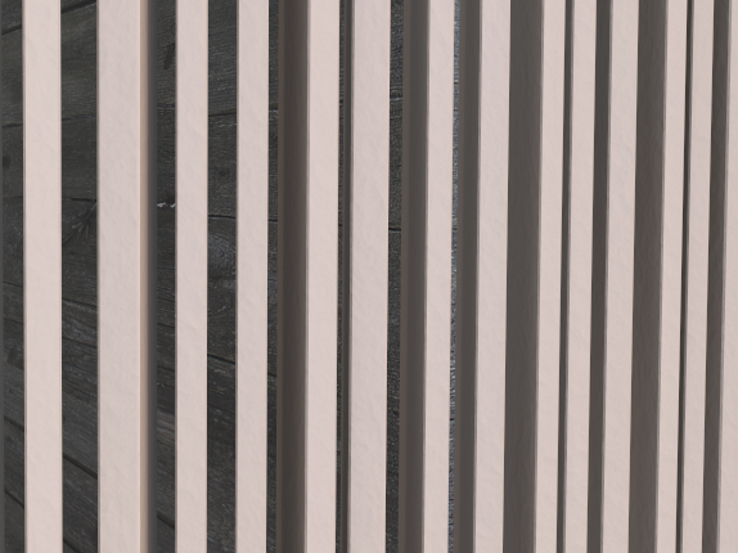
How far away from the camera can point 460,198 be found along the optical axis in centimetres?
57

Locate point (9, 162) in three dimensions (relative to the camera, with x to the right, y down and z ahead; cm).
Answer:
(-76, -24, 237)

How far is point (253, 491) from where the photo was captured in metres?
0.46

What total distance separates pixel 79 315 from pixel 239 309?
166 cm

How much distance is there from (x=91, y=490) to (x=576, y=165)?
164cm

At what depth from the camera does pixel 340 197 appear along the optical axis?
51.6 inches

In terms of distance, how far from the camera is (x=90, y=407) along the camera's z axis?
2.01m

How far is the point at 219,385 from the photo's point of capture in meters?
1.59

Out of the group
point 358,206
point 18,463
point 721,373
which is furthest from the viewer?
point 18,463

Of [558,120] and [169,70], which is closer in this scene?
[558,120]

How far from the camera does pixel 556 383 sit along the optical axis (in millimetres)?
547

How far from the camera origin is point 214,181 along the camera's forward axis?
1.57 metres

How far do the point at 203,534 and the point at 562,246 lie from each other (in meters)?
0.23

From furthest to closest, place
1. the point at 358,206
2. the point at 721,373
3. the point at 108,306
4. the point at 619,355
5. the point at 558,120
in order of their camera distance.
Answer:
1. the point at 721,373
2. the point at 619,355
3. the point at 558,120
4. the point at 358,206
5. the point at 108,306

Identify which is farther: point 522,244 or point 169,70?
point 169,70

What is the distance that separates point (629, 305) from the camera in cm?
58

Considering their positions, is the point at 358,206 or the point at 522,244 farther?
the point at 522,244

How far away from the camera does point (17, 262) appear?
2.35 metres

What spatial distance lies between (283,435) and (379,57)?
0.18m

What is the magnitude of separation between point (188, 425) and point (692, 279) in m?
0.29

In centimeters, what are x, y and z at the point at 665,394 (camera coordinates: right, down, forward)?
(15, 6, 60)

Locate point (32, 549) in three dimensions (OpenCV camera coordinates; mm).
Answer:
(-123, 100, 413)

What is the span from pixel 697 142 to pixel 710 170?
0.12ft
